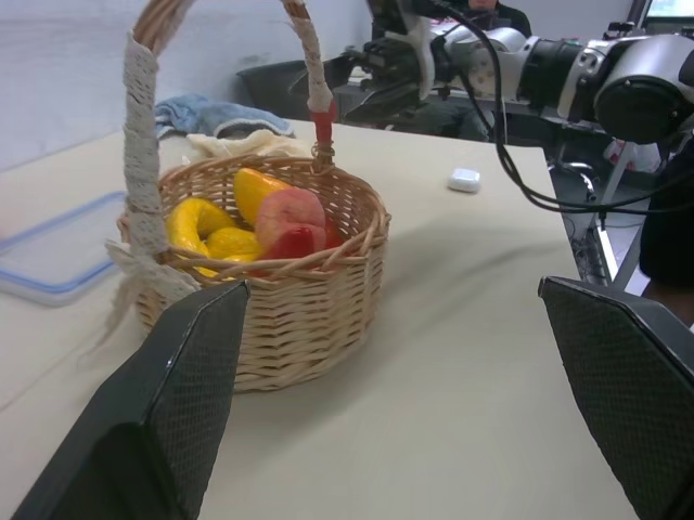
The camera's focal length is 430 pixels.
[request] The spot at pixel (131, 249) or the spot at pixel (422, 22): which one is farther away from the camera?
[reply] The spot at pixel (422, 22).
[request] Determine whether the spot at pixel (256, 271) is positioned farther from the camera than the spot at pixel (17, 252). Reply YES or NO.
[reply] NO.
[request] Compare the depth of the spot at pixel (621, 472) and the spot at pixel (596, 116); which is closer to the camera?
[reply] The spot at pixel (621, 472).
[request] distance the spot at pixel (256, 271) and the spot at pixel (621, 472)
[reply] 19.3 centimetres.
[request] does the spot at pixel (448, 307) sit further than 90 centimetres away from the lens
Reply YES or NO.
[reply] NO.
[request] Quick check: how far is the spot at pixel (17, 252) from the spot at pixel (448, 307)?
[reply] 40.5 centimetres.
[request] Estimate the real-world distance between the spot at pixel (596, 116) and the spot at pixel (131, 249).
[reply] 35.8 centimetres.
